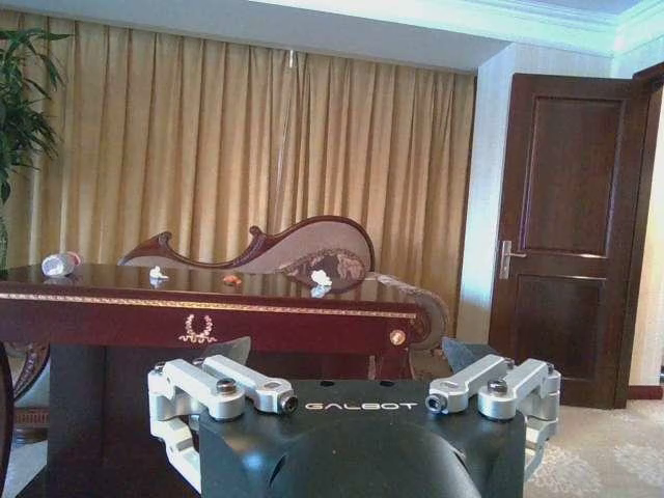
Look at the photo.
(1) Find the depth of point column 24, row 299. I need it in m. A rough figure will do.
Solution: 1.00 m
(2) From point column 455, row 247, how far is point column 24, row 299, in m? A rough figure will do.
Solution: 3.03 m
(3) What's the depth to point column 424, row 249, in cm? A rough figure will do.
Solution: 340 cm
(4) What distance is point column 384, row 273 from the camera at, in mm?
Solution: 3345 mm
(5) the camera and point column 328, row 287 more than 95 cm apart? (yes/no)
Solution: Yes
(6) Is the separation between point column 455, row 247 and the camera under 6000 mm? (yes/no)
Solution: Yes
